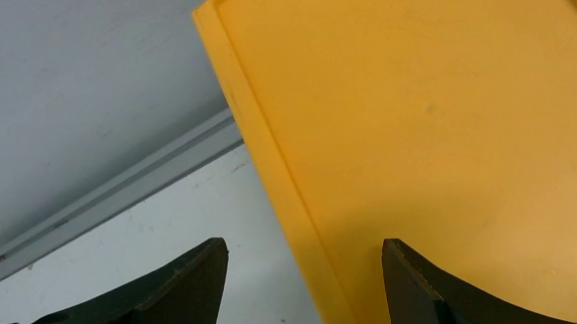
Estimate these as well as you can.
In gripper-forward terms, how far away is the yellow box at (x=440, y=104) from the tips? It's 1.9 inches.
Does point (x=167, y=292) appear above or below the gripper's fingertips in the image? Point (x=167, y=292) appears below the gripper's fingertips in the image.
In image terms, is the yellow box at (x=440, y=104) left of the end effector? no
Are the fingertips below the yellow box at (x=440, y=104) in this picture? Yes.
